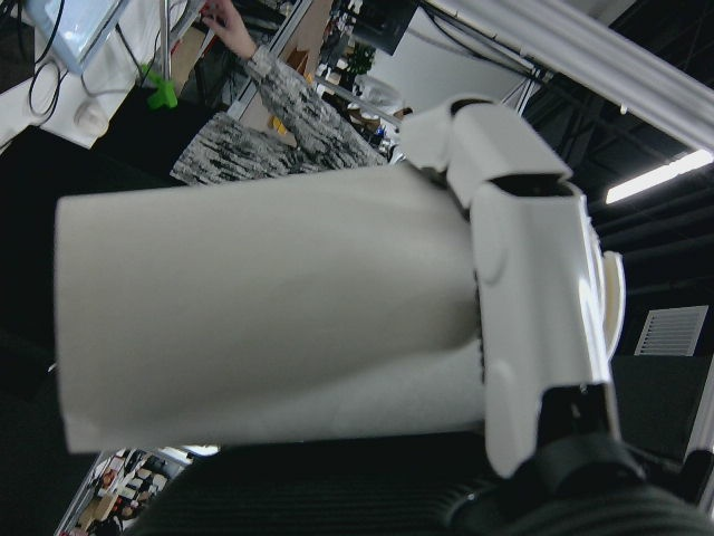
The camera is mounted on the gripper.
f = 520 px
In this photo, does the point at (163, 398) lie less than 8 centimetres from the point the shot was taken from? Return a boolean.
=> False
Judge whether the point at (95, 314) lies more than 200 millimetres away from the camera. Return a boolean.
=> False
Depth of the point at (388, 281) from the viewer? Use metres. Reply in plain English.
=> Relative to the camera, the point at (388, 281) sits at a depth of 0.106 metres.
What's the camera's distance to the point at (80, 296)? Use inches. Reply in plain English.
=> The range from the camera to the point at (80, 296) is 4.1 inches.
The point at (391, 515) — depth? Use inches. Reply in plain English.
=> The estimated depth of the point at (391, 515) from the camera is 3.7 inches.
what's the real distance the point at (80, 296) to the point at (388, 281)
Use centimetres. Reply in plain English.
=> Measured point to point, the point at (80, 296) and the point at (388, 281) are 6.2 centimetres apart.
